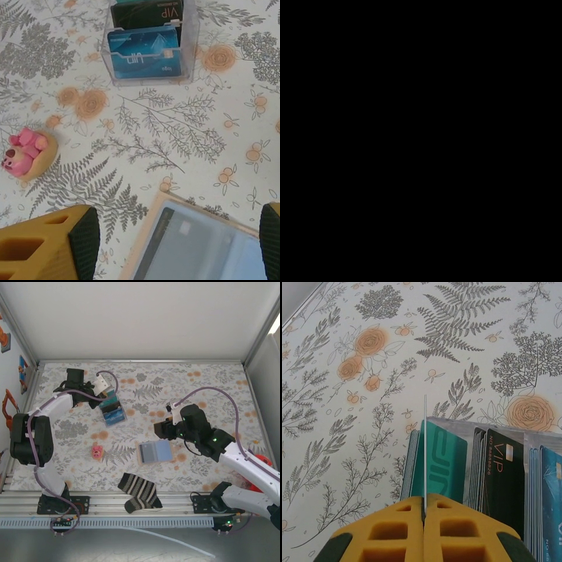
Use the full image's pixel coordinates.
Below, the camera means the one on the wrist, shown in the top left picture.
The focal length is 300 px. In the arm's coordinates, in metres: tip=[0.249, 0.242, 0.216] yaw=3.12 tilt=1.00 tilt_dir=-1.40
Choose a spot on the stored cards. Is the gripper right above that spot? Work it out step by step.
Stored cards: at (143, 54)
Going straight down, the gripper lands at: (246, 257)
Gap right in the picture ≈ -0.093 m
Gap up in the picture ≈ 0.219 m
Picture right, in the arm's axes = (cos(yaw), sin(yaw)) = (cos(3.12), sin(3.12)) = (-1.000, 0.022)
Picture up, in the arm's axes = (-sin(yaw), cos(yaw)) = (-0.022, -1.000)
Move = gap right × picture right + gap up × picture up = -0.093 × (-1.000, 0.022) + 0.219 × (-0.022, -1.000) = (0.088, -0.221) m
New position = tip + move = (0.249, 0.242) + (0.088, -0.221) = (0.337, 0.021) m
Length of the move = √(0.088² + (-0.221)²) = 0.238 m
Lined up (within 0.02 m)? 0.238 ≥ 0.02, so no
